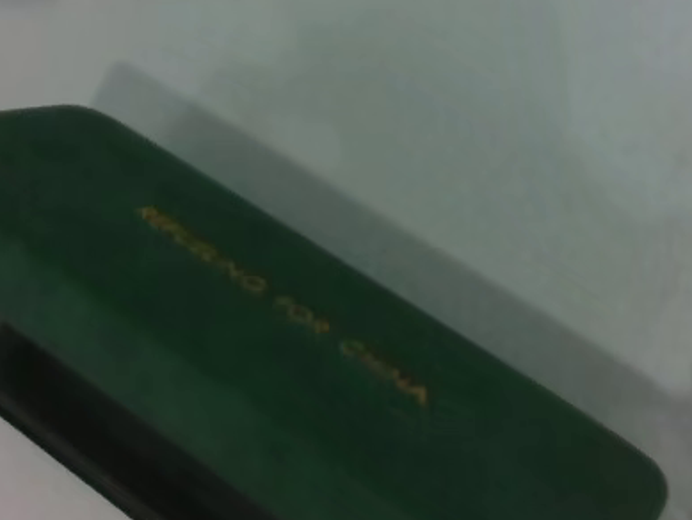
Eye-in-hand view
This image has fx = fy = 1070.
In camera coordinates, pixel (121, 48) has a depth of 29.4 cm.
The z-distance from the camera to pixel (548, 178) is 25.2 cm.
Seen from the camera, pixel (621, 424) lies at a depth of 24.5 cm.
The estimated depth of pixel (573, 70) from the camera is 25.0 cm.
